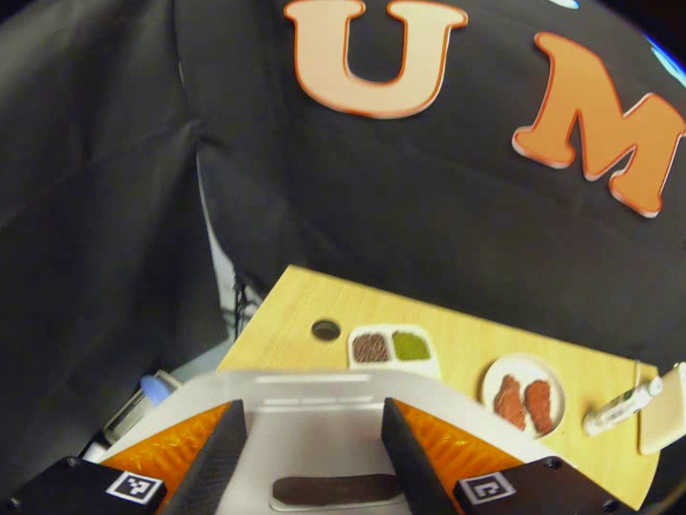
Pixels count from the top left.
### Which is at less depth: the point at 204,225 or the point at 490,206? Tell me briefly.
the point at 490,206

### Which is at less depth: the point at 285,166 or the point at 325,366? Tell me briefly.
the point at 325,366

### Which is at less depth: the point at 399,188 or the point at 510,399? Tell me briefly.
the point at 510,399

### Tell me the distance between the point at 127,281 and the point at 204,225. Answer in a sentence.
That's roughly 13.3 inches.

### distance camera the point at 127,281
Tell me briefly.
Looks like 24.3 inches.

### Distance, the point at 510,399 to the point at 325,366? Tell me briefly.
13.9 inches or so.

